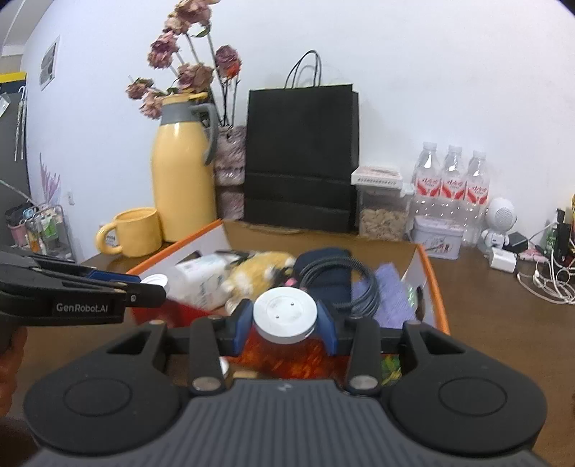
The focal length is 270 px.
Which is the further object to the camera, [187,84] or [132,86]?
[132,86]

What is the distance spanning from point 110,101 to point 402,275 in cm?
125.4

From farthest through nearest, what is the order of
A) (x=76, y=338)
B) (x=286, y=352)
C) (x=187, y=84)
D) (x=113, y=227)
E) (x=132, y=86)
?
(x=132, y=86), (x=187, y=84), (x=113, y=227), (x=76, y=338), (x=286, y=352)

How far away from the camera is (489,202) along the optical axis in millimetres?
492

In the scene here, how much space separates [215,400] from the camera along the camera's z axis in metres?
0.05

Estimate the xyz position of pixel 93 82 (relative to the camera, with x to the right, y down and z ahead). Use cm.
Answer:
(-94.7, -77.2, 88.3)

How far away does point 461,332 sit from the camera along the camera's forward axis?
27.4 cm

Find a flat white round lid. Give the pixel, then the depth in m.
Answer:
(285,310), 0.132 m

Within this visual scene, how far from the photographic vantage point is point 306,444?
3.8 centimetres

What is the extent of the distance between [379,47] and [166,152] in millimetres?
540

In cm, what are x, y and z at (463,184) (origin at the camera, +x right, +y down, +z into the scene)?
(38.7, -12.1, 48.9)

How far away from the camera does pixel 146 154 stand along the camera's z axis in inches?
34.31

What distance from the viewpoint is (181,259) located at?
0.35m

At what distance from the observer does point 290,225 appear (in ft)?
1.99

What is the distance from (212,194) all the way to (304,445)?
1.869 feet

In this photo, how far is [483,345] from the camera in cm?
24.5

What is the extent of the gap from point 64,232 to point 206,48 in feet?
5.07

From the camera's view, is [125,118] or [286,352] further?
[125,118]
